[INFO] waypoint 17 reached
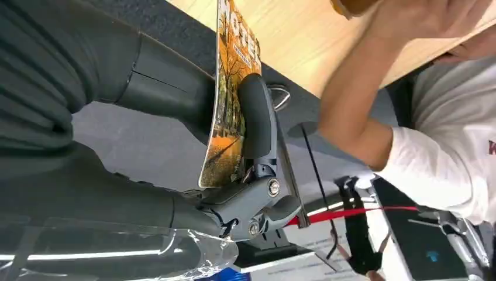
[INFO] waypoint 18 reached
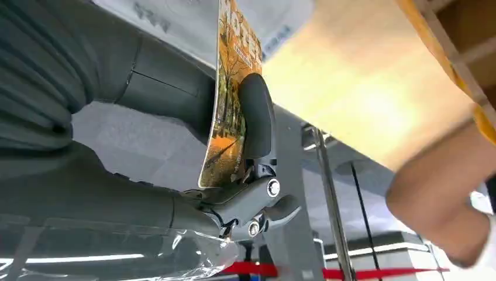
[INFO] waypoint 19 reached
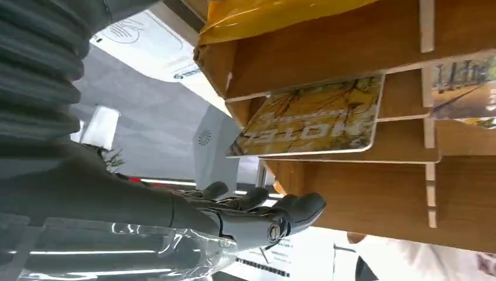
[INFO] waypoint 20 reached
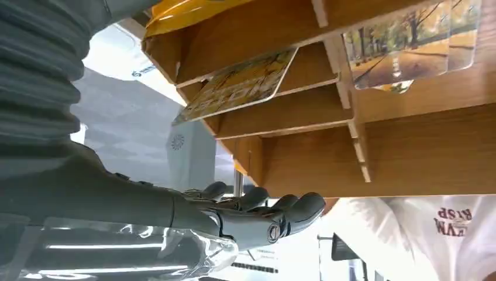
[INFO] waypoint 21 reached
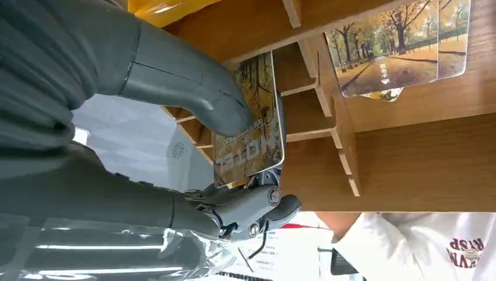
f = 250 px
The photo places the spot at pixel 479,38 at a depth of 13.0 centimetres.
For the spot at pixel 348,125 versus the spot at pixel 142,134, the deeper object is the spot at pixel 142,134.
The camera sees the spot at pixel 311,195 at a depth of 20.2 centimetres.
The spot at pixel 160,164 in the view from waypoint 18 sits 205.9 centimetres from the camera.
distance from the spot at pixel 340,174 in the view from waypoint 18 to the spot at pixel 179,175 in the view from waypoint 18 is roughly 146.2 centimetres
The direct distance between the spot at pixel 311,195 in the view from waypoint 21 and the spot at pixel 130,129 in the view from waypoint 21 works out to 259.8 centimetres.
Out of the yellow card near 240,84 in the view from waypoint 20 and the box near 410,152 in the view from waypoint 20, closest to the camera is the yellow card.
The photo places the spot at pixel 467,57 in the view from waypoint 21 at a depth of 13.8 centimetres.
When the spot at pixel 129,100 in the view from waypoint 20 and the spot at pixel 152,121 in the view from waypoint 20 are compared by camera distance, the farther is the spot at pixel 152,121 in the view from waypoint 20.
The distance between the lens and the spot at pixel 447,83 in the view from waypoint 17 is 64.2 centimetres.
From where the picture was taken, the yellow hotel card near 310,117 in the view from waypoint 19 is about 9.5 centimetres away.
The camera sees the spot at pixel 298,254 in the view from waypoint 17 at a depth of 114.2 centimetres.
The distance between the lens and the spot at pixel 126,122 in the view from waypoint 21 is 234.6 centimetres.
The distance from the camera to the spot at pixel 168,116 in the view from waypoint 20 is 234.4 centimetres.
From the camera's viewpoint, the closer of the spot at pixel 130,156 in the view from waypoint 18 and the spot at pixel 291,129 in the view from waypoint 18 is the spot at pixel 291,129 in the view from waypoint 18.
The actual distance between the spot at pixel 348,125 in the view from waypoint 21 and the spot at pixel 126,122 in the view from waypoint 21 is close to 248.7 centimetres.
